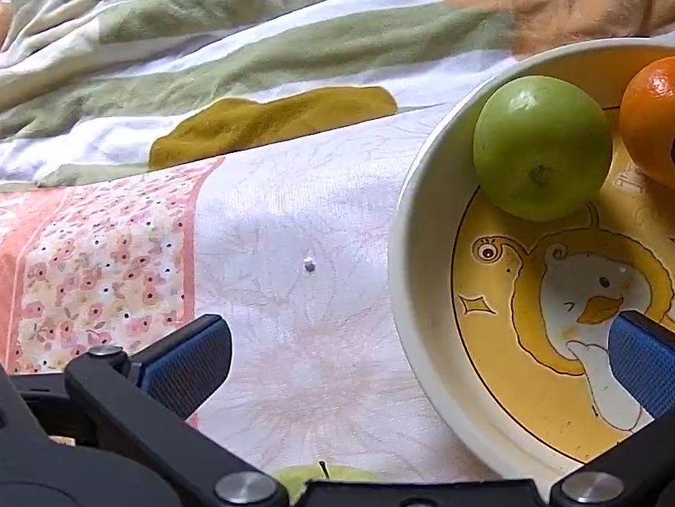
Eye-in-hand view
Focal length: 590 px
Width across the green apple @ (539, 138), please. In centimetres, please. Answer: 5.2 cm.
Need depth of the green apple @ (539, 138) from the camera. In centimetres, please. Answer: 20.4 cm.
